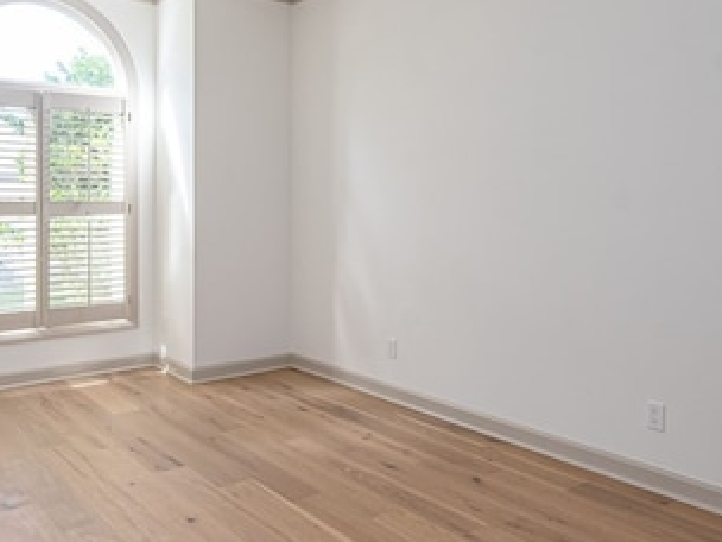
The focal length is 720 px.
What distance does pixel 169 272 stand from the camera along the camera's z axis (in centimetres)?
507

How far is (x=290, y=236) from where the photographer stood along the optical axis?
5241mm

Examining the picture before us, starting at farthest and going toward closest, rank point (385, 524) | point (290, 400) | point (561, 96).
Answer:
1. point (290, 400)
2. point (561, 96)
3. point (385, 524)

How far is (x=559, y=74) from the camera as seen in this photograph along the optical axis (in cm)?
346

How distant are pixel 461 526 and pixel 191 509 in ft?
3.53

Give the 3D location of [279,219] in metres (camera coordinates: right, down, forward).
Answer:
(-0.60, -0.38, 5.19)

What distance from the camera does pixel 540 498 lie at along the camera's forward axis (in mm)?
3179

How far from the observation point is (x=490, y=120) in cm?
380

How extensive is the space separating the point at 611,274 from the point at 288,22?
9.99ft

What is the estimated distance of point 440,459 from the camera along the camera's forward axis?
3.60 m

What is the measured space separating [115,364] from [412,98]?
281 cm

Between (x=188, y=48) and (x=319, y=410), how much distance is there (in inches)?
98.7

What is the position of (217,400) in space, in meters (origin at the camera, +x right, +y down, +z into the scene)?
(-0.90, 0.78, 4.50)

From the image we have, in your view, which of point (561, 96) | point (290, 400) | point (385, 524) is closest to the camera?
point (385, 524)

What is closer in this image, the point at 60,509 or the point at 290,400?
the point at 60,509

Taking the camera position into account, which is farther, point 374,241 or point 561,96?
point 374,241

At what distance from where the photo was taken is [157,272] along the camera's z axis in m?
5.20

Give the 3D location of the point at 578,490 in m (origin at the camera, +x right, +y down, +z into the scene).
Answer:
(0.92, 0.93, 3.27)

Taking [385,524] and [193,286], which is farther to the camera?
[193,286]

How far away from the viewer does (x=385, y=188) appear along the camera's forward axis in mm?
4474

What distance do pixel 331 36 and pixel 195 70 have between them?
0.95 meters

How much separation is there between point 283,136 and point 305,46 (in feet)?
2.19

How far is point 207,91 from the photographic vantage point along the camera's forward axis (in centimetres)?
474
